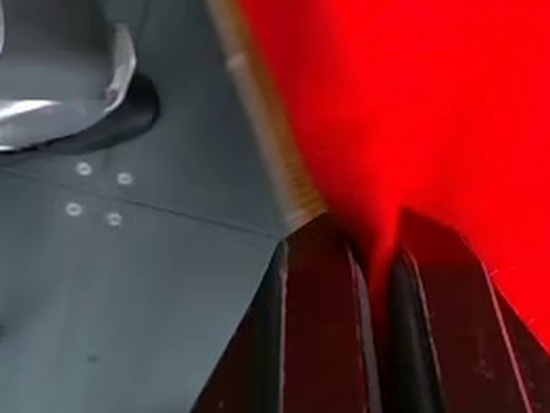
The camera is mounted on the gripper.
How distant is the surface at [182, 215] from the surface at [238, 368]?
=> About 78.5 cm, straight-line.
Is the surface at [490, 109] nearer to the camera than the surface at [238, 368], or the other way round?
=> I'd say the surface at [238, 368].
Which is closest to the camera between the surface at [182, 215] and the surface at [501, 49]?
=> Looks like the surface at [501, 49].
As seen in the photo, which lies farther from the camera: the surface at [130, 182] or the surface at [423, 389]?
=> Farther: the surface at [130, 182]
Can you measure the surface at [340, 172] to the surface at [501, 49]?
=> They're about 3.1 cm apart.
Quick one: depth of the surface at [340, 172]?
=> Roughly 8.4 cm from the viewpoint.
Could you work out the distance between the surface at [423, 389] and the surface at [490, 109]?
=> About 4.5 cm.
